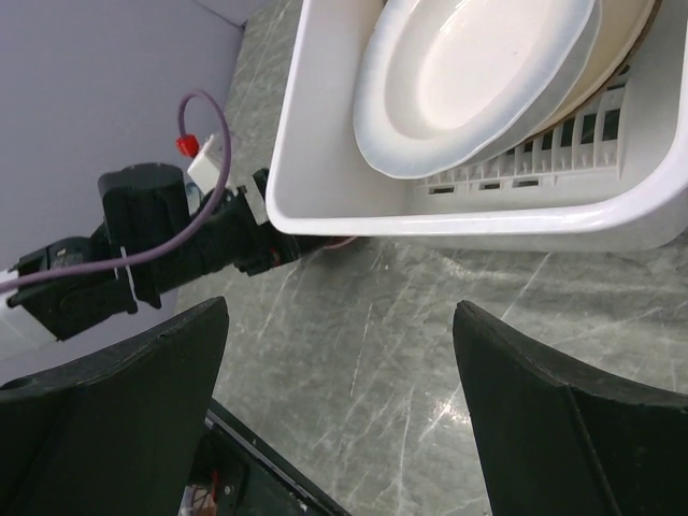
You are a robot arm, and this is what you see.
Question: How much more must the gripper move forward for its fingers to be level with the white plate at pixel (455,69)? In cm, please.
Answer: 23.7 centimetres.

Question: Does the end effector have to travel left to line up with the white plate at pixel (455,69)?
Answer: No.

